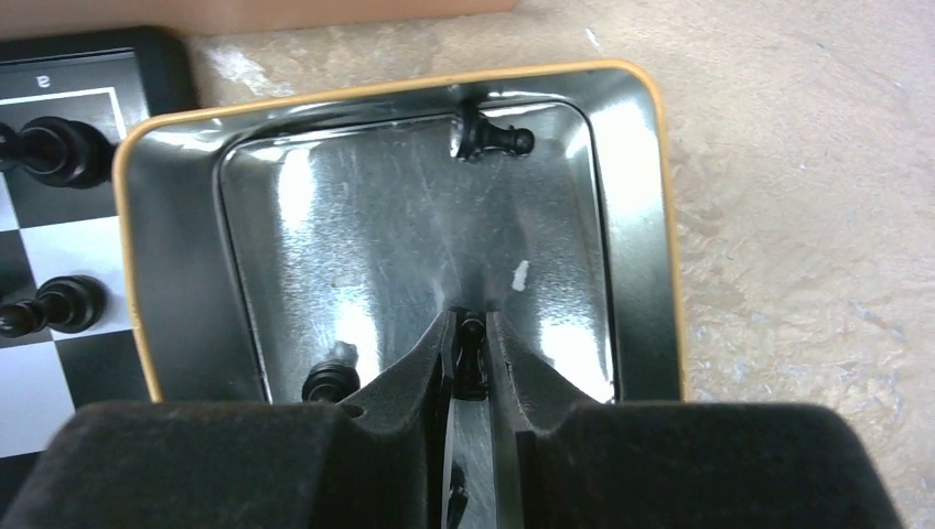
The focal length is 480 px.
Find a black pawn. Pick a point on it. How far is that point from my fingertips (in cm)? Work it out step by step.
Where the fingertips would meet: pixel (471, 321), depth ≈ 15.0 cm
Black pawn: pixel (66, 308), depth ≈ 12.3 cm
Forward = object depth - fingertip depth = 12.3 - 15.0 = -2.7 cm
Right of the fingertips ≈ -10.5 cm
Down from the fingertips ≈ -0.6 cm
Total distance = √(forward² + right² + down²) = √((-2.7)² + (-10.5)² + (-0.6)²) = 10.9 cm
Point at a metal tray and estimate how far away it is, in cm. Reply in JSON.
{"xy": [313, 228], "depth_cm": 14.6}
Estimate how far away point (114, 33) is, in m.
0.12
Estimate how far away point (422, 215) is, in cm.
14.8
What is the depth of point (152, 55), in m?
0.12
